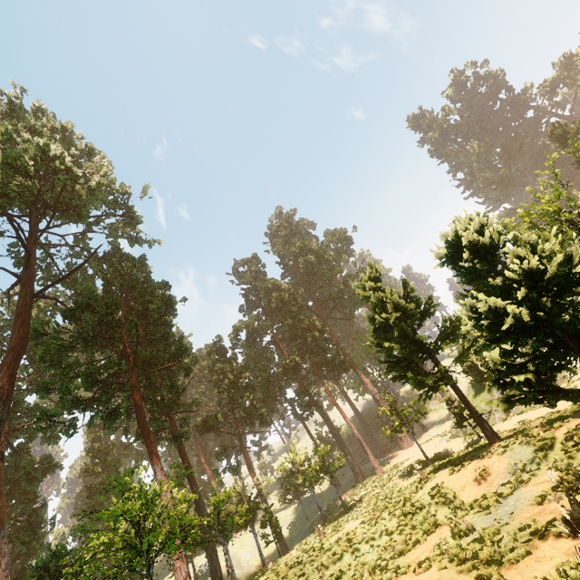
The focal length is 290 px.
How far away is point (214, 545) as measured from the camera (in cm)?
2228

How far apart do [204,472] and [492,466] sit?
177 ft

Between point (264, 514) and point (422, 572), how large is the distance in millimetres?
19803

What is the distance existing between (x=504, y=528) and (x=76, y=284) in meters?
31.8

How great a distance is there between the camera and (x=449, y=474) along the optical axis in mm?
12117

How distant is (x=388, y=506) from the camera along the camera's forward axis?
1271cm

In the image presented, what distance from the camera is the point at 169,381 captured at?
1017 inches

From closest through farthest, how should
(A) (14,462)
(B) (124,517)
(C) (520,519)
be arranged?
1. (C) (520,519)
2. (B) (124,517)
3. (A) (14,462)

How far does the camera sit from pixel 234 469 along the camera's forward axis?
107 feet

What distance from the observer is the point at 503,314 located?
543 cm

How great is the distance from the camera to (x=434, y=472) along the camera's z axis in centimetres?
1482

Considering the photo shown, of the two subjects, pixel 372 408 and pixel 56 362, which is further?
pixel 372 408

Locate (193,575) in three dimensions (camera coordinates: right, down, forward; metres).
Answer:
(-11.69, 34.63, 35.12)

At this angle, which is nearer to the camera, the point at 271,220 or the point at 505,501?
the point at 505,501

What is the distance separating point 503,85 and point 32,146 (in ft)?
310

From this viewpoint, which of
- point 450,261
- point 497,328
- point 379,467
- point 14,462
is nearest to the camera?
point 497,328

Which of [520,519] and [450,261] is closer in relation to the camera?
[450,261]

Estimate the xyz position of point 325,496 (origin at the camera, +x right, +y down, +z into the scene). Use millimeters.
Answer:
(4868, 28038, 39438)

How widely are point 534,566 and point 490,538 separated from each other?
1.97 m

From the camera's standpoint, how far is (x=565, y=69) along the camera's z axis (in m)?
61.5

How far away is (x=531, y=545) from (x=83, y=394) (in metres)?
62.0

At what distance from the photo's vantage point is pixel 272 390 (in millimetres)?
40969

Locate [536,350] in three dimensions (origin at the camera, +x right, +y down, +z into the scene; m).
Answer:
(4.41, 1.08, 5.18)
